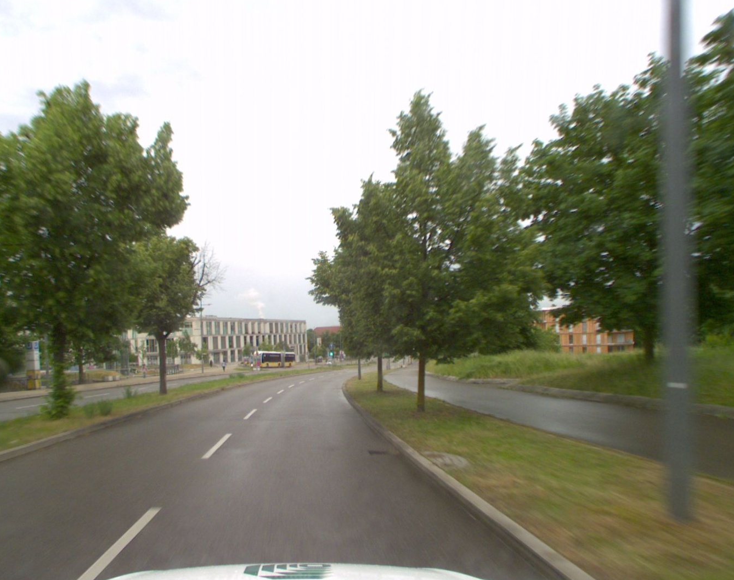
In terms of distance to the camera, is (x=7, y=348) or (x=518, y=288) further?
(x=7, y=348)

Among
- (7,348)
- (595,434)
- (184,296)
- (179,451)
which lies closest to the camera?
(179,451)

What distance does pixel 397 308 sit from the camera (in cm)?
1263

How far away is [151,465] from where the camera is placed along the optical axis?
7.41 meters

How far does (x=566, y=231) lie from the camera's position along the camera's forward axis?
1616 centimetres

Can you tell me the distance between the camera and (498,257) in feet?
38.2

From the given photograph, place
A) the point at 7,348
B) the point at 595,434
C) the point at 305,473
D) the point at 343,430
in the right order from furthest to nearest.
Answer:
the point at 7,348 > the point at 343,430 > the point at 595,434 > the point at 305,473

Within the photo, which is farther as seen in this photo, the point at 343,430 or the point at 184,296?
the point at 184,296

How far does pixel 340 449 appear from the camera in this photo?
9284 mm

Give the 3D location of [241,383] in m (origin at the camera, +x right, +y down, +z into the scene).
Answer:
(-8.31, 5.96, 33.47)

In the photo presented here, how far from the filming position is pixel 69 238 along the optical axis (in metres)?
11.8

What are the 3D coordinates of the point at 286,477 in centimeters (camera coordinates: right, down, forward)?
(-110, 247, 684)

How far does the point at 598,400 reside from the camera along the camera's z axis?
15062 millimetres

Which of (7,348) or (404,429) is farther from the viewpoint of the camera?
(7,348)

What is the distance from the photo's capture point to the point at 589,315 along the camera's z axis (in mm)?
18236

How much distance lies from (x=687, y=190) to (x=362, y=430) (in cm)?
844

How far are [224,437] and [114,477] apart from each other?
390 cm

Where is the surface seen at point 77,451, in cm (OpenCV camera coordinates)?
(-512, 279, 845)

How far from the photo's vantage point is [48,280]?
1198 cm

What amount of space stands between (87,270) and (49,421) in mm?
3971

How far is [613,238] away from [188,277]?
1613 centimetres

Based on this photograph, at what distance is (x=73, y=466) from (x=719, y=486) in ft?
26.4

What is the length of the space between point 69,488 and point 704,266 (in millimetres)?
15969
